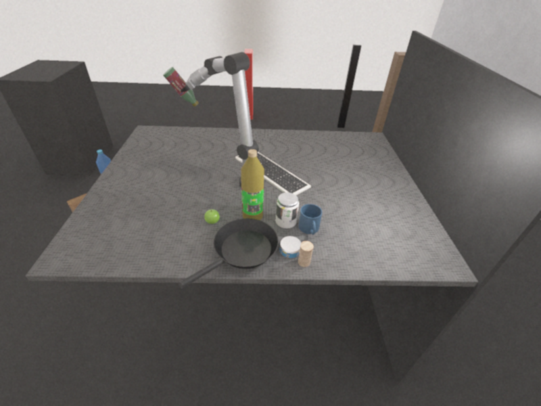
camera distance the keyboard at x=280, y=176 minus the pan at x=241, y=246: 34.4 cm
deeper object, the spot at x=193, y=101 vs the spot at x=284, y=237: the spot at x=193, y=101
dist the jar at x=287, y=210 to the keyboard at x=280, y=176: 36.1 cm
depth diff the spot at x=474, y=350 - the cylinder at x=305, y=254: 77.6 cm
depth reading for the jar at x=287, y=210: 115.5 cm
closer: the spot at x=284, y=186 or the spot at x=232, y=262: the spot at x=232, y=262
front-most of the spot at x=287, y=256, the spot at x=23, y=367: the spot at x=287, y=256
d(the pan at x=241, y=246, the cylinder at x=305, y=254): 25.4 cm
